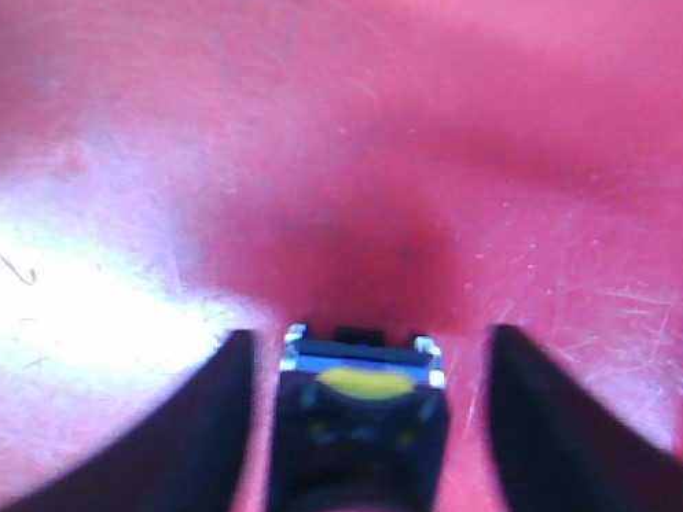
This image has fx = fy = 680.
Depth estimate for point 226,455, please. Use centimeters. Digits only. -> 12
Depth estimate for point 217,154, please. Use centimeters. Digits only. -> 14
Depth estimate for point 671,184, please. Use centimeters. Digits only. -> 14
Depth estimate for point 426,120, please. Use centimeters. Digits only. -> 14
Depth estimate for point 452,496, please. Use centimeters. Digits only. -> 16
Depth estimate for point 406,87, please. Use centimeters. Digits only. -> 14
